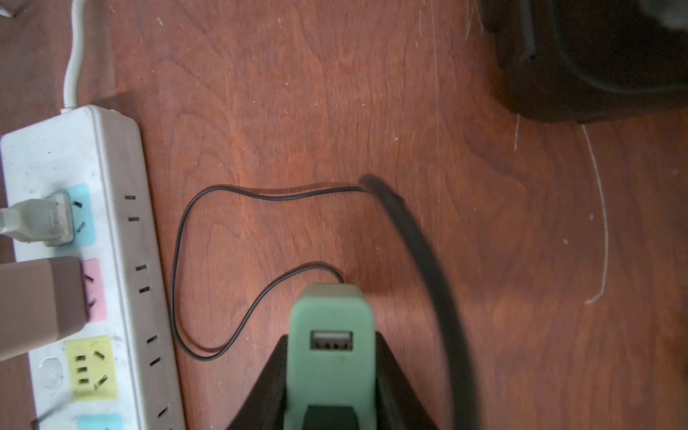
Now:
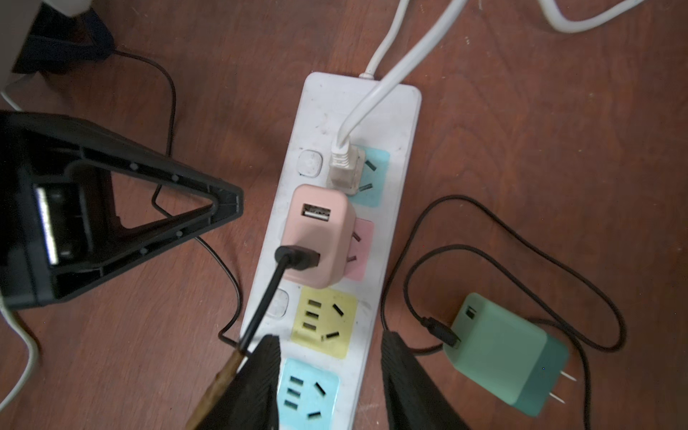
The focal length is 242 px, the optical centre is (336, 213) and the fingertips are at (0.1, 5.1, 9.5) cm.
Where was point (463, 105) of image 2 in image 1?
[178, 90]
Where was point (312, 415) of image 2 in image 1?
out of view
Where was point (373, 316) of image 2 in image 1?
[127, 345]
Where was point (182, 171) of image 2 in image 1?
out of view
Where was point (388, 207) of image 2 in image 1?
[104, 236]
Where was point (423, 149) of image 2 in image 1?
[160, 153]
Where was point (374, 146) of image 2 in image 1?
[73, 183]
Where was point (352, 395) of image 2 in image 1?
[135, 426]
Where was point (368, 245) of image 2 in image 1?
[101, 282]
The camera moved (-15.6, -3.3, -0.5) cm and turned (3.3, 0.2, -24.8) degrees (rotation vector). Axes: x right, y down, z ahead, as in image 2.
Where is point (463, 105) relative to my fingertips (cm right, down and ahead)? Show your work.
Match in image 1: (178, 90)
Lens distortion: small
Without the rotation = (178, 90) rotated by (-3.3, -0.2, 24.8) degrees = (243, 54)
Shift in x = 243 - 463 = -220 px
Pixels from centre = 243 - 336 = -93 px
Depth = (focal length · move right - pixels from centre · move ahead) / shift = (242 · (-15.6) - (-93) · (-0.5)) / (-220) = (-3775.2 - 46.5) / (-220) = -3821.7 / (-220) = 17.4 cm
Right of the camera ≈ 9.2 cm
Down from the camera ≈ -7.3 cm
Offset = (right, down, depth) - fingertips = (9.2, -7.3, 17.4) - (0.1, 5.1, 9.5) = (9.1, -12.4, 7.9) cm
Between the fingers? no
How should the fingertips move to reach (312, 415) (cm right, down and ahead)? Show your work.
Match in image 1: out of view, so can't triangulate
Depth ≈ 13.5 cm
Right of the camera ≈ -1.3 cm
Down from the camera ≈ 10.5 cm
Offset = (right, down, depth) - fingertips = (-1.3, 10.5, 13.5) - (0.1, 5.1, 9.5) = (-1.4, 5.4, 4.0) cm
Between the fingers? no
